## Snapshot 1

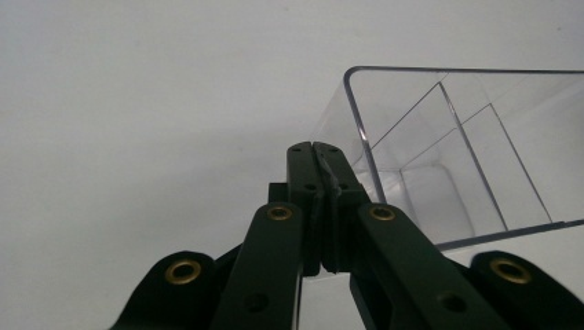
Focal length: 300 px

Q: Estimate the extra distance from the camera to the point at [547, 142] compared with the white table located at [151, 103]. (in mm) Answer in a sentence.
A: The extra depth of the point at [547, 142] over the white table located at [151, 103] is 69 millimetres.
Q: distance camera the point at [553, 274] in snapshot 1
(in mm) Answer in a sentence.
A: Relative to the camera, the point at [553, 274] in snapshot 1 sits at a depth of 205 millimetres.
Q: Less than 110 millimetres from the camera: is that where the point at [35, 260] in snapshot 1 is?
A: no
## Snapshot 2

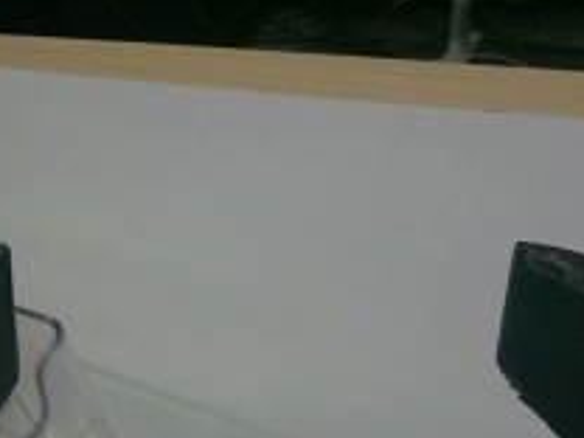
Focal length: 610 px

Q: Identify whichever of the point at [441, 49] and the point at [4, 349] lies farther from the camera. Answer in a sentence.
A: Seen from the camera, of the point at [441, 49] and the point at [4, 349] the further one is the point at [441, 49].
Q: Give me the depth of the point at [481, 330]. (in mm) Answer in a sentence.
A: Looking through the camera, the point at [481, 330] is about 257 millimetres away.
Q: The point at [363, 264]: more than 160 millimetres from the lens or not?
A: yes
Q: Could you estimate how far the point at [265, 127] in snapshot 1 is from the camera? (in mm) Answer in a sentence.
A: Judging by eye, the point at [265, 127] in snapshot 1 is 198 millimetres from the camera.
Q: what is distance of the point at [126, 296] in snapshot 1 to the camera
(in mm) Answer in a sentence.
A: The distance between the lens and the point at [126, 296] in snapshot 1 is 146 millimetres.
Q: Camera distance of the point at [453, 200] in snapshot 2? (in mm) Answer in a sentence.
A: From where the picture was taken, the point at [453, 200] in snapshot 2 is about 318 millimetres away.
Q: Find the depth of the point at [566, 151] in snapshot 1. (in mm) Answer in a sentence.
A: The point at [566, 151] in snapshot 1 appears at a camera distance of 258 millimetres.
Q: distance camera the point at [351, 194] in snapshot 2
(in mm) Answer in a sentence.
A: The point at [351, 194] in snapshot 2 appears at a camera distance of 327 millimetres.
